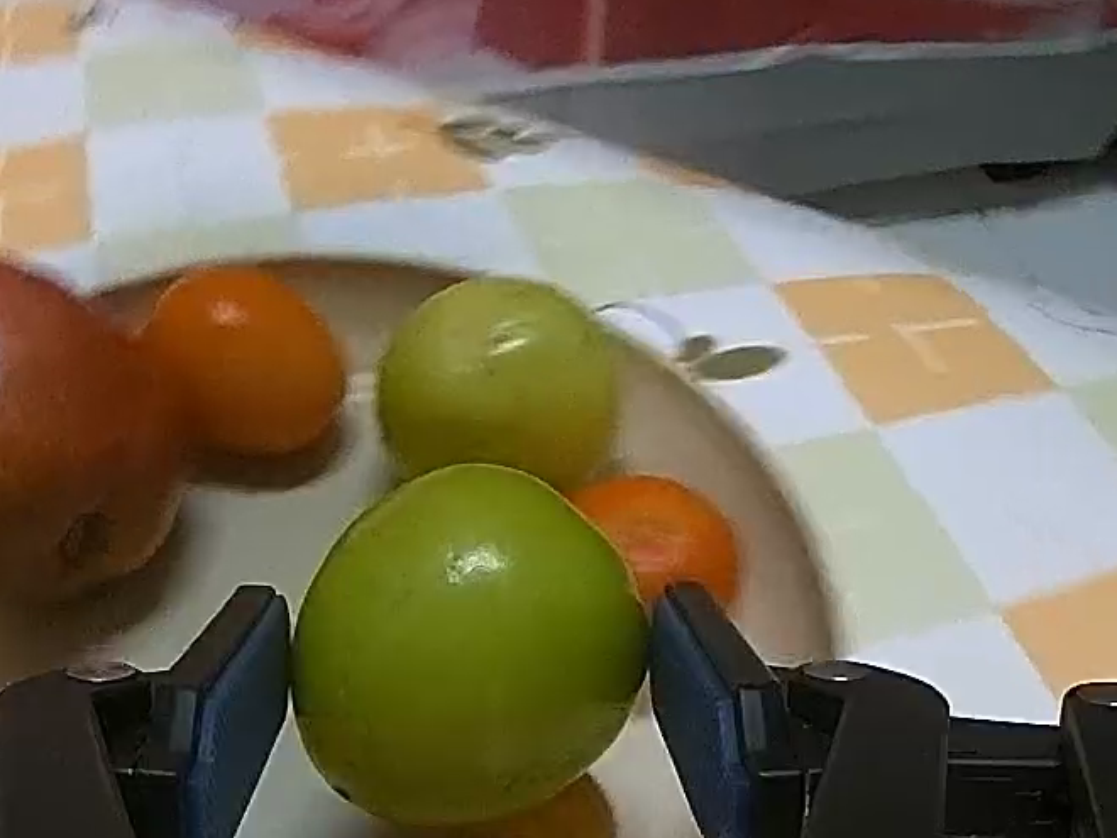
Question: Hey, how wide's the green fruit at (466,637)?
Answer: 4.4 cm

Question: What depth does the camera see the green fruit at (466,637) at?
Answer: 13.6 cm

